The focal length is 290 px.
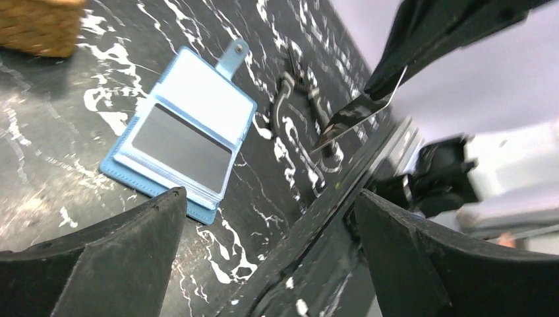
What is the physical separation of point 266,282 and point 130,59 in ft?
0.827

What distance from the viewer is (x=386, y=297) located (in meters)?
0.109

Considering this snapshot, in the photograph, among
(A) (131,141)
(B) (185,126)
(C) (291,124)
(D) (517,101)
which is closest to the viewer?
(A) (131,141)

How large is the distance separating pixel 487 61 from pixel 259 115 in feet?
1.528

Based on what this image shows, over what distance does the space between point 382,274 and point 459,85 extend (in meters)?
0.591

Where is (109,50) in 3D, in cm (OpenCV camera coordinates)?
(-14.9, -10.0, 25.4)

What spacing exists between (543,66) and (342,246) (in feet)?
1.562

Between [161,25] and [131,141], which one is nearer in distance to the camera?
[131,141]

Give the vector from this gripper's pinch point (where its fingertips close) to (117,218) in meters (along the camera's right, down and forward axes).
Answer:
(-0.053, 0.003, -0.050)

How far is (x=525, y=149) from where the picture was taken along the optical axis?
0.998ft

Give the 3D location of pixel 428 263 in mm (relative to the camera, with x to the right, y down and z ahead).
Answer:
(44, 29, 80)

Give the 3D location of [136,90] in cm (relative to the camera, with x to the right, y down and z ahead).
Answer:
(-12.6, -6.5, 25.9)

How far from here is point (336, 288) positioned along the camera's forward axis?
0.343 m

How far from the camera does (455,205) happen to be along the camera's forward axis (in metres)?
0.360

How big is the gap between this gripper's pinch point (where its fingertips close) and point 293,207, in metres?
0.195

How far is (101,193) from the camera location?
0.214 meters

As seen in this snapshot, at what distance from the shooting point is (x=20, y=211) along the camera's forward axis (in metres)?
0.182

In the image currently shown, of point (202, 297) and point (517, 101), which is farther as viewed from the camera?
point (517, 101)

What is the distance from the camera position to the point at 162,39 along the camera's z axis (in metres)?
0.296

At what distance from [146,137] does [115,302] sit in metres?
0.170

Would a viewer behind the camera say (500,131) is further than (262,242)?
Yes

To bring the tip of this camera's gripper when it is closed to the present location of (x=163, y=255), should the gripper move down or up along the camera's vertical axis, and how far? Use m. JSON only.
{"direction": "down", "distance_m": 0.022}

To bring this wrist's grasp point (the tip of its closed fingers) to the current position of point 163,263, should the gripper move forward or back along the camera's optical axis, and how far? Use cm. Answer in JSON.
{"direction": "back", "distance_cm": 3.0}

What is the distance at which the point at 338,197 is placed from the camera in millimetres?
403

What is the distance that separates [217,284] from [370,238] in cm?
17.1

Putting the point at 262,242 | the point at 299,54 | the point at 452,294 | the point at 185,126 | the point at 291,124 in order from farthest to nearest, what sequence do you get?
the point at 299,54 → the point at 291,124 → the point at 262,242 → the point at 185,126 → the point at 452,294

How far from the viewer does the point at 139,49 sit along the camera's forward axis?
27.4cm
